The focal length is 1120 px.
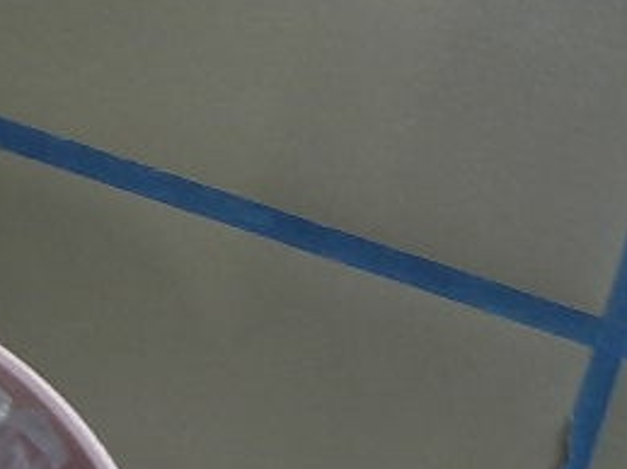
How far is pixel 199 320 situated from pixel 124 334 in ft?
0.08

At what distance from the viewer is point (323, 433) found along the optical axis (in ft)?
1.17

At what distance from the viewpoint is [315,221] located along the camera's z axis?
369mm

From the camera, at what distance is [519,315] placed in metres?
0.36

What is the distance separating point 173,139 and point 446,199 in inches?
3.66

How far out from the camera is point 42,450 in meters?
0.32

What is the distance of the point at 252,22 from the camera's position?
0.38 metres

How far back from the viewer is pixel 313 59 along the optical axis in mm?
378

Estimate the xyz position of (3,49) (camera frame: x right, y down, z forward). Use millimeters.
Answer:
(-104, -62, 383)

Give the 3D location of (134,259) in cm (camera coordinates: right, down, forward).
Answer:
(-5.8, 0.8, 36.9)

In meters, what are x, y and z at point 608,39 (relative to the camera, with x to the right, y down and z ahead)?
(0.099, -0.066, 0.374)

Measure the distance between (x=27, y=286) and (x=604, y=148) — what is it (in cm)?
19.5

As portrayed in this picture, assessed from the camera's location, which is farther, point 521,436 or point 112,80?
point 112,80

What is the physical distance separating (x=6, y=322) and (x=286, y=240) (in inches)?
3.73

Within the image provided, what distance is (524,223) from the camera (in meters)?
0.36

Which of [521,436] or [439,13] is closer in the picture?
[521,436]

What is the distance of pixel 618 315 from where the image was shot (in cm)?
35.9

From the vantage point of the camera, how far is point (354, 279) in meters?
0.36

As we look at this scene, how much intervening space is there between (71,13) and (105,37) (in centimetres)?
1.4

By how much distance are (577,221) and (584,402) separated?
5.9 centimetres
